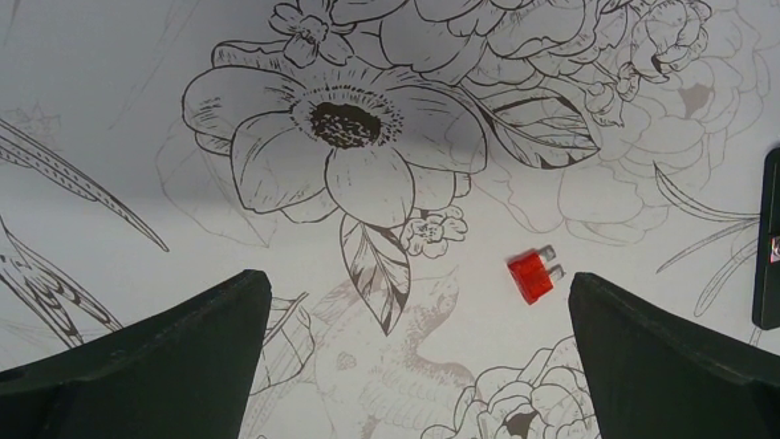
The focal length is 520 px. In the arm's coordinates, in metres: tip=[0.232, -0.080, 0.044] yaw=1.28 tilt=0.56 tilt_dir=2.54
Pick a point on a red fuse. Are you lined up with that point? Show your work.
Red fuse: pixel (527, 269)
Going straight down, the gripper lands at: (384, 229)
Gap right in the image ~ 0.055 m
Gap up in the image ~ -0.020 m
Image right, in the arm's axes = (cos(yaw), sin(yaw)) = (cos(1.28), sin(1.28)) = (0.287, 0.958)
Image up, in the arm's axes = (-sin(yaw), cos(yaw)) = (-0.958, 0.287)
Move = gap right * image right + gap up * image up = 0.055 * (0.287, 0.958) + (-0.020) * (-0.958, 0.287) = (0.035, 0.047) m
Target = tip + move = (0.232, -0.080) + (0.035, 0.047) = (0.267, -0.033) m
Distance to move = sqrt(0.035**2 + 0.047**2) = 0.059 m
Lined up (within 0.02 m)? 0.059 >= 0.02, so no
